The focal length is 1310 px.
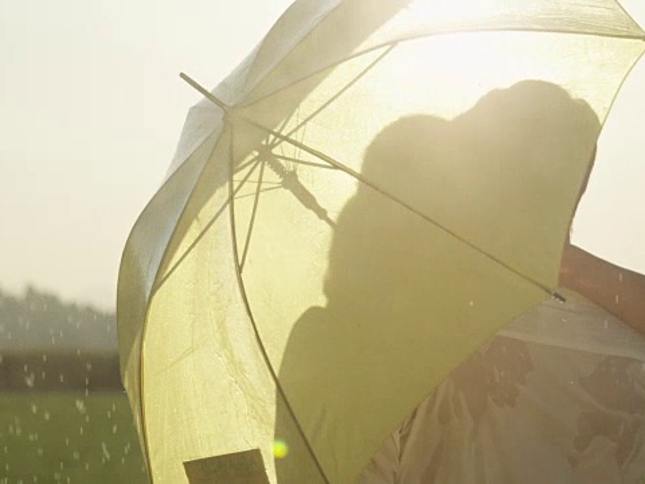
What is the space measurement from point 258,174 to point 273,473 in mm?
766

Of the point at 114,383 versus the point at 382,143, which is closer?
the point at 382,143

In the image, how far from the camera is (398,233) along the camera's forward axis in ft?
11.1

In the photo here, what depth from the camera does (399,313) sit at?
10.9 feet

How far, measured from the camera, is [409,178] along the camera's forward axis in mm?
3439

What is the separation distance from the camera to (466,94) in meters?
3.48

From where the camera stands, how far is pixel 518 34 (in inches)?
140

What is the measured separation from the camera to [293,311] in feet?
11.1

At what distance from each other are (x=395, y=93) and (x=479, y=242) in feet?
1.56

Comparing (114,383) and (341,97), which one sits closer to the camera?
(341,97)

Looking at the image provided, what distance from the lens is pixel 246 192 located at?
11.2 feet

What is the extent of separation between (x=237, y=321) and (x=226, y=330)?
52 millimetres

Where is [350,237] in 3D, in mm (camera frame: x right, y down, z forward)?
(72, -12, 3433)

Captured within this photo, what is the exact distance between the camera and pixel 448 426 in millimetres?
3614

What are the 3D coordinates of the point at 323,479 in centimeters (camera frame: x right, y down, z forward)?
(0, 58, 320)

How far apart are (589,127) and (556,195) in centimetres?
27

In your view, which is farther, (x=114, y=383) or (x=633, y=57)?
(x=114, y=383)

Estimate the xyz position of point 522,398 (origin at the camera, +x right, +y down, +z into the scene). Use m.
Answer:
(0.55, 0.43, 3.60)

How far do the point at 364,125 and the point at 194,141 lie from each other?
472 mm

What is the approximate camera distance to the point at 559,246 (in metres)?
3.21

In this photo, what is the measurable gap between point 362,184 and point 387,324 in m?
0.40
